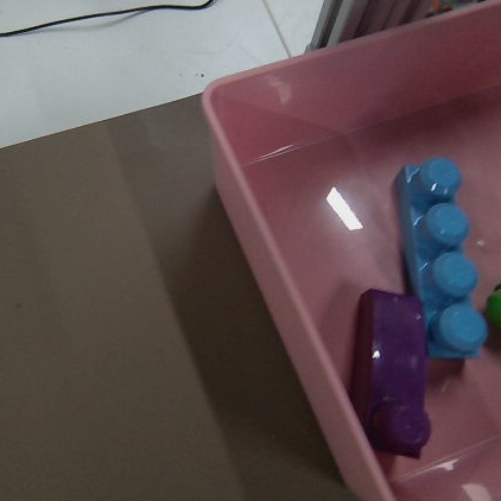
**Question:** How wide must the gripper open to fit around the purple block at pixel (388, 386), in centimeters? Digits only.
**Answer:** 4.1

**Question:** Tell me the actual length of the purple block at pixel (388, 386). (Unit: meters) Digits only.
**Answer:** 0.091

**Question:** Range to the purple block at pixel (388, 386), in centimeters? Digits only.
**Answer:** 31.0

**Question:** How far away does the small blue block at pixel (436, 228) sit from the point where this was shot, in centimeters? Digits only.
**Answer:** 33.9

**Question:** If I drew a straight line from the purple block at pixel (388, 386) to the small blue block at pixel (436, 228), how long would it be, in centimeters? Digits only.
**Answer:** 10.2

